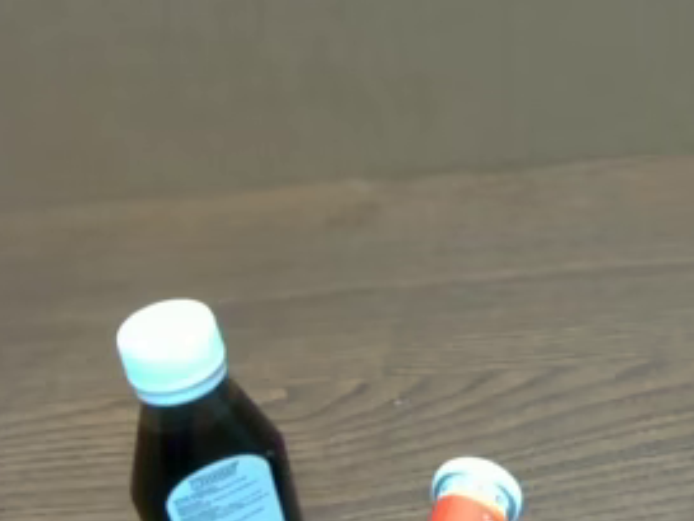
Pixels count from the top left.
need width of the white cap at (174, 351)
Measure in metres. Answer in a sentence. The span of the white cap at (174, 351) from edge to edge is 0.029 m.
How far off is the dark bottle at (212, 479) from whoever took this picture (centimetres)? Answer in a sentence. Measured from the camera, the dark bottle at (212, 479) is 26.7 cm away.
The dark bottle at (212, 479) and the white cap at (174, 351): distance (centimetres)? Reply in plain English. Straight-line distance, the dark bottle at (212, 479) to the white cap at (174, 351): 4.5 cm.
